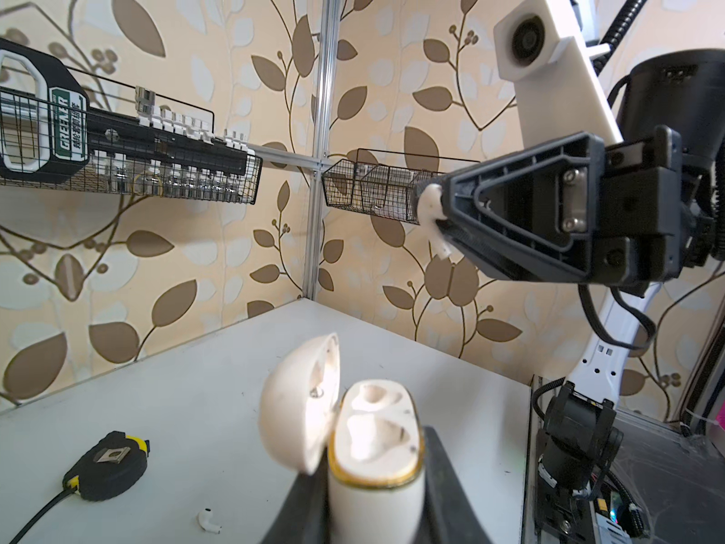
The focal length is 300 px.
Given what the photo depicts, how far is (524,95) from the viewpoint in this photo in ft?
0.574

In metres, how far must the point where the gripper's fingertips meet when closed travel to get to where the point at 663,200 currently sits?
0.150

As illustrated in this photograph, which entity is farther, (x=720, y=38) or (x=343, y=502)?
(x=720, y=38)

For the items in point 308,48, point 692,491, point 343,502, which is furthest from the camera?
point 308,48

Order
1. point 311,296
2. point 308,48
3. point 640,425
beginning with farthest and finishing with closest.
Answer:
point 311,296 > point 308,48 > point 640,425

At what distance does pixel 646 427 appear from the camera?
598 mm

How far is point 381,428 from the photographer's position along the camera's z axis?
0.076m

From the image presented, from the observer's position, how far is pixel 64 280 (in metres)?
0.528

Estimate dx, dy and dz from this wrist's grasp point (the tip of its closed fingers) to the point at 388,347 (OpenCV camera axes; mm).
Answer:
(64, 132, 688)

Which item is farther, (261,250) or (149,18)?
(261,250)

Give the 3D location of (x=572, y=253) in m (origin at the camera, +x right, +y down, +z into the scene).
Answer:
(0.099, -0.008, 0.139)

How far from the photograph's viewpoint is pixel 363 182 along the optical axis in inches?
32.53

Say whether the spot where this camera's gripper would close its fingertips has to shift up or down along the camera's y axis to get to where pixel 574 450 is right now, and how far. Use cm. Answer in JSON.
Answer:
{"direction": "down", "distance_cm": 18.1}

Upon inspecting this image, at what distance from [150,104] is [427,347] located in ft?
2.585

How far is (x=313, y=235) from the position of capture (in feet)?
3.351

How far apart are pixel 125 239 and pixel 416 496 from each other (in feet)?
2.304

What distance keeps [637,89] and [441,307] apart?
0.693 metres

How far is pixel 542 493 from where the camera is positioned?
1.392ft

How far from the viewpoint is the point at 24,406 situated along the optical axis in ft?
1.605

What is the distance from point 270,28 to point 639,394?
1.162 metres

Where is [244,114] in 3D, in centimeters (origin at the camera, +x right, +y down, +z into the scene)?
(-27.8, -34.7, 73.3)

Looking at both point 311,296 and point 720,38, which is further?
point 311,296

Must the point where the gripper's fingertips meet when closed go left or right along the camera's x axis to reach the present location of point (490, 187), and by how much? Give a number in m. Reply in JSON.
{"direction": "right", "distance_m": 0.051}

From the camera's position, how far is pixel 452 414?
57.8 cm

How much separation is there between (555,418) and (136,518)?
1.765 feet

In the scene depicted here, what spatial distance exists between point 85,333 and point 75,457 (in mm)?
225

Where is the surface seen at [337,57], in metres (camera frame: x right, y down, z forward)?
(-0.071, -0.592, 0.901)
